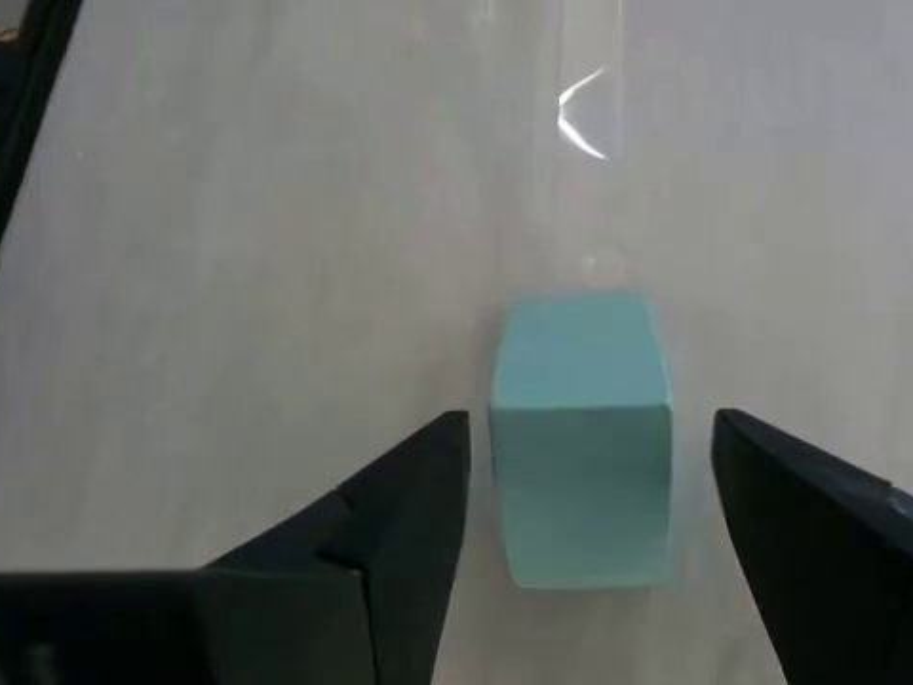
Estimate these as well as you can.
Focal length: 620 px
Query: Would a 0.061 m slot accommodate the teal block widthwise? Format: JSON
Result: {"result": true}
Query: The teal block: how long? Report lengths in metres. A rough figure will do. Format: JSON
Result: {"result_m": 0.06}
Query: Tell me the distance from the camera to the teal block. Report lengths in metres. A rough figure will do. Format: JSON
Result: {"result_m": 0.10}
